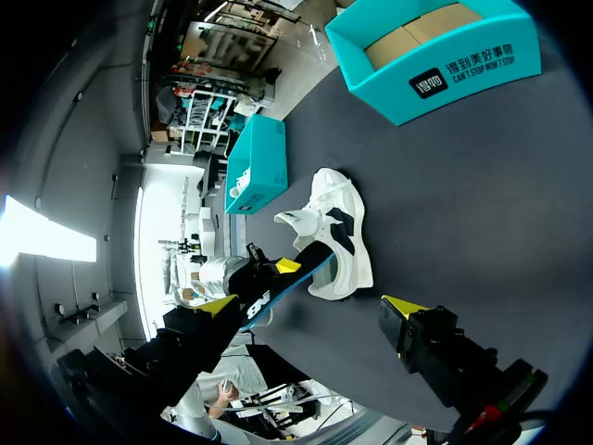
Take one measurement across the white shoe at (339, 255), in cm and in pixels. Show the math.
Actual size ≈ 20.7 cm
Endpoints: (311, 196), (356, 289)
Size in pixels = √((356 - 311)² + (289 - 196)²) = 103 px
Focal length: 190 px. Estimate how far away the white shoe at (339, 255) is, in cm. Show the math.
Depth = focal length · actual size / size in pixels = 190 · 20.7 / 103 = 38.2 cm
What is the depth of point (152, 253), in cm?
333.2
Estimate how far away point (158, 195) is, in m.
3.642
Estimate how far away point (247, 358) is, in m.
1.001
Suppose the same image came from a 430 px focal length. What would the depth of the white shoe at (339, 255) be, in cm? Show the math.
Depth = focal length · actual size / size in pixels = 430 · 20.7 / 103 = 86.4 cm
